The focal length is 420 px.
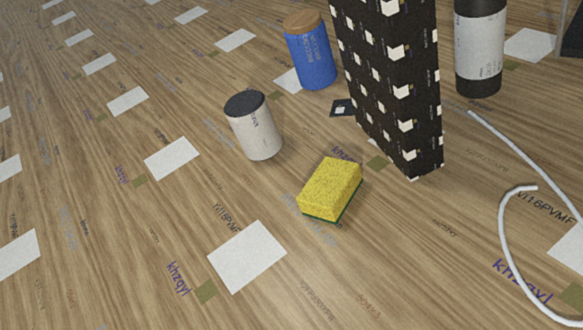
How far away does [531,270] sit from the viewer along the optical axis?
0.48 metres

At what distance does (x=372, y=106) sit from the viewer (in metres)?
0.63

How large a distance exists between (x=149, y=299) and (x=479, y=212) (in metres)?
0.48

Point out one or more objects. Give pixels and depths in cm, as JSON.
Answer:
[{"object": "can", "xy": [254, 124], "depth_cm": 70.3}, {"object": "box", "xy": [390, 57], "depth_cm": 49.0}, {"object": "sponge", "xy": [330, 190], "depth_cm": 60.8}, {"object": "jar", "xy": [309, 49], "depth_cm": 80.2}]

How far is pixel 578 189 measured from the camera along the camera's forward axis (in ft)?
1.74

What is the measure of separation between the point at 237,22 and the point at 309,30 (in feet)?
1.72

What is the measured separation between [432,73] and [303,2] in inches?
31.43

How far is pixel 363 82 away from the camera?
62.3cm

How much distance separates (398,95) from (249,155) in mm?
322

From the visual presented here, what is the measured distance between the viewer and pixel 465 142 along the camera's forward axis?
0.65 m

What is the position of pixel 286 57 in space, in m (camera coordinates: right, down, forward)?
(-0.011, -0.259, 1.012)

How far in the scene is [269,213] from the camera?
66.4 cm

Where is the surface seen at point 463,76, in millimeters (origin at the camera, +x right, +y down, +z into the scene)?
(292, -150, 698)

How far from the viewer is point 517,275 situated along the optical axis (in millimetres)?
470

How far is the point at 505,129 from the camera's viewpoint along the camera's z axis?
64.4 cm
